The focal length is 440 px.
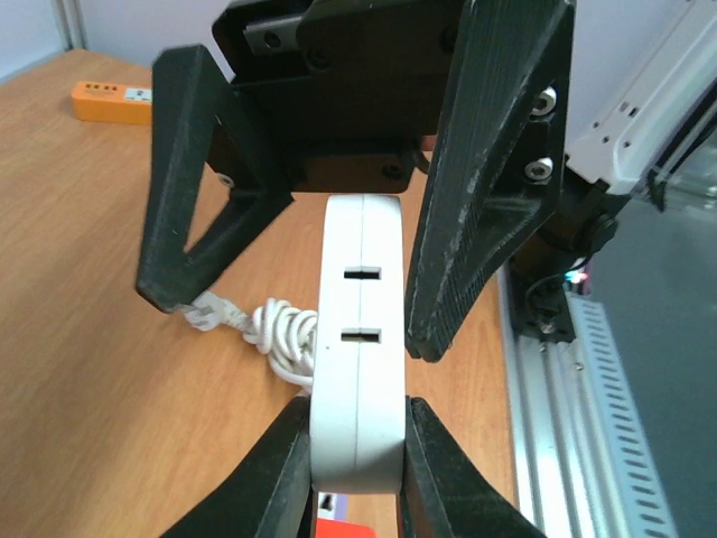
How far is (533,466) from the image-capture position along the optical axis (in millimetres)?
364

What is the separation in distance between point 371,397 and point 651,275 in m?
0.642

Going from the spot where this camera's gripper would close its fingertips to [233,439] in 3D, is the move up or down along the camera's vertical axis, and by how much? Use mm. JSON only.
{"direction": "down", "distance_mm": 98}

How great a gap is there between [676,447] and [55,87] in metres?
0.863

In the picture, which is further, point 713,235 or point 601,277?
point 713,235

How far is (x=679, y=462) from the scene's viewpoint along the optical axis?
15.32 inches

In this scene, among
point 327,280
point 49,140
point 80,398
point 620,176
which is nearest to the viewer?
point 327,280

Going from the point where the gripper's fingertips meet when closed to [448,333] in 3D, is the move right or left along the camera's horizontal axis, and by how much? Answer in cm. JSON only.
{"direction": "right", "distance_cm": 1.9}

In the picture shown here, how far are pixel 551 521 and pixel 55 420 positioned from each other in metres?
0.377

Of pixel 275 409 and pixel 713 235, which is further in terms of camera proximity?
pixel 713 235

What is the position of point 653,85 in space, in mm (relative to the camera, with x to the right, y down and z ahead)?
(247, -149, 359)

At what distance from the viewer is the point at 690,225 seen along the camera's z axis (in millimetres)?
699

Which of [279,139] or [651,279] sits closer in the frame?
[279,139]

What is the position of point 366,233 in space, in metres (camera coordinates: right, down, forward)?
(0.002, -0.007, 0.090)

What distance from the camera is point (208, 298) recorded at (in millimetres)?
366

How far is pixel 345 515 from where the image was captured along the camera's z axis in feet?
1.001

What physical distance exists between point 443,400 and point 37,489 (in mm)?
306

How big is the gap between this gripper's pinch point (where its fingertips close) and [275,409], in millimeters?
278

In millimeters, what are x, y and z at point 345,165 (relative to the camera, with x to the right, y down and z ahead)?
(-3, -36, 159)

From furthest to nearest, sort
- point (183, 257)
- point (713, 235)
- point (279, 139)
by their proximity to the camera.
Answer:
1. point (713, 235)
2. point (279, 139)
3. point (183, 257)

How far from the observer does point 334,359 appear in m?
0.078

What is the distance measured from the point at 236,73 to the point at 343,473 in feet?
0.437

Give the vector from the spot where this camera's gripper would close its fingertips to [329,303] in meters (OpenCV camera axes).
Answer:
(-0.005, -0.027, -0.012)

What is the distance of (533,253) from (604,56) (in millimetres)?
362

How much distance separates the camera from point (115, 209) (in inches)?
18.66

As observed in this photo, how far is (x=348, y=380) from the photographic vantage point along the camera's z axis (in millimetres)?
77

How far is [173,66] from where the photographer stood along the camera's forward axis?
131mm
